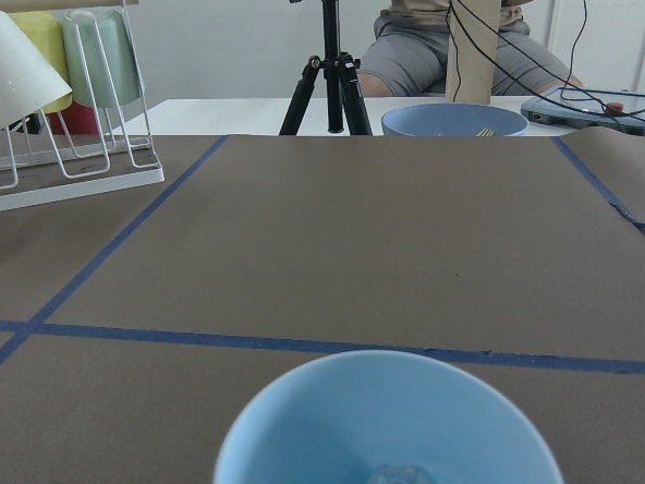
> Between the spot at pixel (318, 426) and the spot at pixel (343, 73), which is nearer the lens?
the spot at pixel (318, 426)
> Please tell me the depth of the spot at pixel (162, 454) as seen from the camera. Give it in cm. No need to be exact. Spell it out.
twenty-two centimetres
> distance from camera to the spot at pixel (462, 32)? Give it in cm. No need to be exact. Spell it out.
one hundred nine centimetres
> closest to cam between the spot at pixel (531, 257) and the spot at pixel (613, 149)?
the spot at pixel (531, 257)
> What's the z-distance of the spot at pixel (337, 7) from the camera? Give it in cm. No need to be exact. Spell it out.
sixty-three centimetres
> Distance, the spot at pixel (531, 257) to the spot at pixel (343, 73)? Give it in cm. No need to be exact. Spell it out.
thirty-nine centimetres
